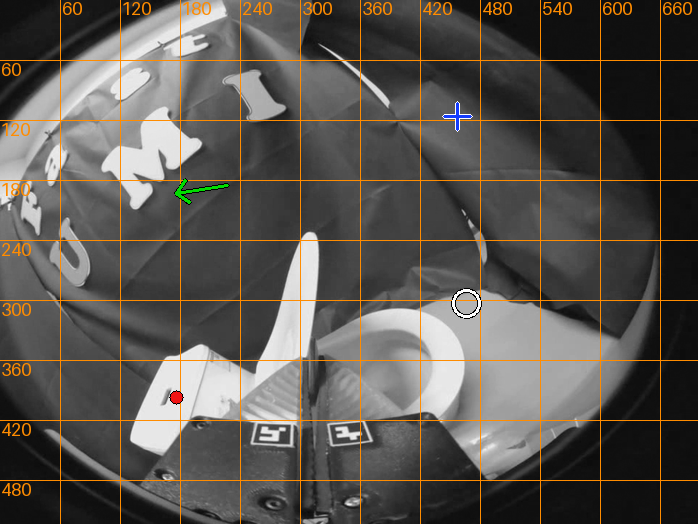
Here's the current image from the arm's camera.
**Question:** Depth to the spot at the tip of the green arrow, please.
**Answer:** ~0.680 m.

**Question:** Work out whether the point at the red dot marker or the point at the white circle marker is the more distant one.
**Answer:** The point at the white circle marker.

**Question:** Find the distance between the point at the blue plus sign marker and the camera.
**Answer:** ~0.518 m.

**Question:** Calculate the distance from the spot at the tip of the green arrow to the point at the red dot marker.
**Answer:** ~0.804 m.

